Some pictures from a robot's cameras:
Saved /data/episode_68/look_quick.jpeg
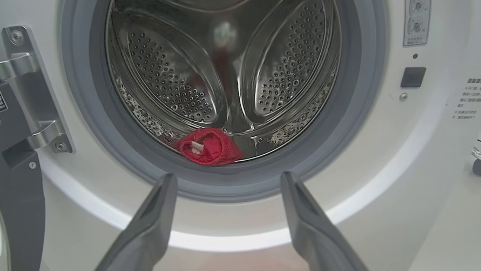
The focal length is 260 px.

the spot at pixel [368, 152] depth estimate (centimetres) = 32.7
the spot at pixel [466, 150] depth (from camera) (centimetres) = 31.0
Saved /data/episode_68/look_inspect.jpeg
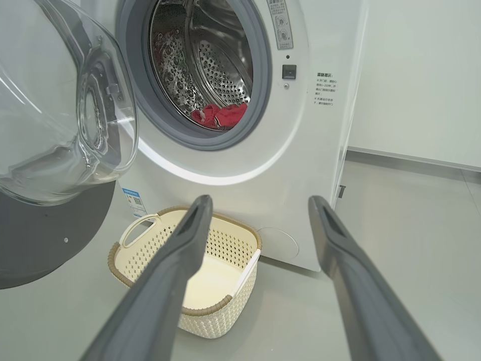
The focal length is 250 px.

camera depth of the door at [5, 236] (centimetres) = 26.1
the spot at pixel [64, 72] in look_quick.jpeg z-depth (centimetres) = 28.0
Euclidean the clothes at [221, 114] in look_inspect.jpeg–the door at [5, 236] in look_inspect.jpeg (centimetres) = 43.8
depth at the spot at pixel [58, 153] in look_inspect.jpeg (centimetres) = 30.4
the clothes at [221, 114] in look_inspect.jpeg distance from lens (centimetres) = 58.3
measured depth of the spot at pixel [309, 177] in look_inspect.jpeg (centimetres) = 46.2
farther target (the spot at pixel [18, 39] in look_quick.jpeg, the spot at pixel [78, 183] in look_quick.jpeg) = spot at pixel [78, 183] in look_quick.jpeg
